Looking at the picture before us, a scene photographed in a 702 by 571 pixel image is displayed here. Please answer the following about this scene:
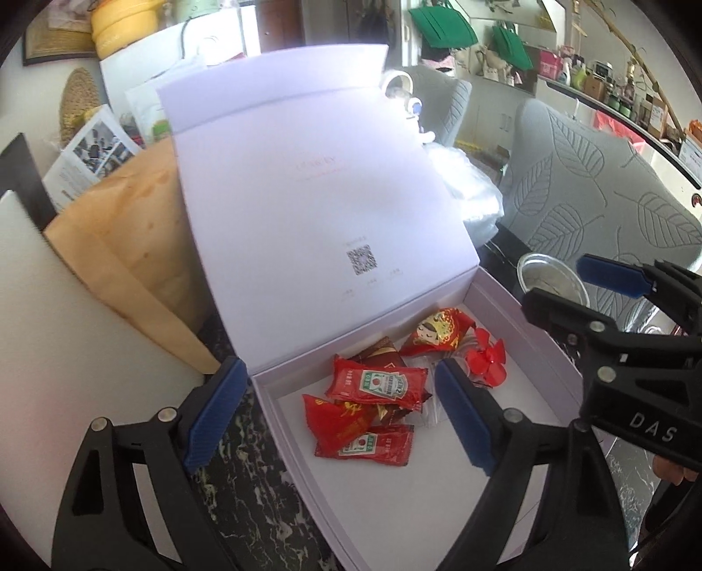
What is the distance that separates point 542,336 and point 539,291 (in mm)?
120

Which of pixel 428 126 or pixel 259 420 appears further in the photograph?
pixel 428 126

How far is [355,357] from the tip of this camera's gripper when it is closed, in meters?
0.100

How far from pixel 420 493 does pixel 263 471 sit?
0.128 meters

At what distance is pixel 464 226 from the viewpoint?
0.235 metres

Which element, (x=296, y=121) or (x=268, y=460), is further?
(x=296, y=121)

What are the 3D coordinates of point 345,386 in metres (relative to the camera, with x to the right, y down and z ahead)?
(0.003, 0.077, 0.189)

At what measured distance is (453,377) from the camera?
9.1cm

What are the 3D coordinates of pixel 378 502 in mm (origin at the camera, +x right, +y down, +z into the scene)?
(29, 169, 156)

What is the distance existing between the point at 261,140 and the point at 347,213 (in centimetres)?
10.2

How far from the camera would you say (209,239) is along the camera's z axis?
183 millimetres

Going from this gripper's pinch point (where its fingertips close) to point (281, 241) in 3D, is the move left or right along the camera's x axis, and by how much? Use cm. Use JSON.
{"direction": "left", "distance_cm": 4.4}

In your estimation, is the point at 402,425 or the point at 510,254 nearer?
the point at 402,425

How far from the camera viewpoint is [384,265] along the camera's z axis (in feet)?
0.687

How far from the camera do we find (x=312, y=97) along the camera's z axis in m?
0.223

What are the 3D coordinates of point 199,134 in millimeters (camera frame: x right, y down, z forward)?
(-129, -134, 192)

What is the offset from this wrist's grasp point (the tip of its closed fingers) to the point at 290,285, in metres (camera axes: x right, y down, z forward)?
(-0.037, -0.033, 0.061)

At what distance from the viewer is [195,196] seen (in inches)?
7.28

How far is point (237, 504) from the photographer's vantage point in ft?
0.509

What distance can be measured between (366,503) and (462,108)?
1.948 feet

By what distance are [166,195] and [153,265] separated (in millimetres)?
59

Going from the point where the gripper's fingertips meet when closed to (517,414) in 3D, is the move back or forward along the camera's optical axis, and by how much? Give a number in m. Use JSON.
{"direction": "back", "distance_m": 0.065}

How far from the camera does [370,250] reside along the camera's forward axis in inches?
8.20

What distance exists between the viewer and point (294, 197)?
202 mm

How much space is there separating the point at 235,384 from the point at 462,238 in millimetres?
221

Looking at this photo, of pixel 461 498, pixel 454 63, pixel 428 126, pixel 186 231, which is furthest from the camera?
pixel 454 63

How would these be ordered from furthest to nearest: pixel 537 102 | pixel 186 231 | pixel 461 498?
pixel 537 102 → pixel 186 231 → pixel 461 498
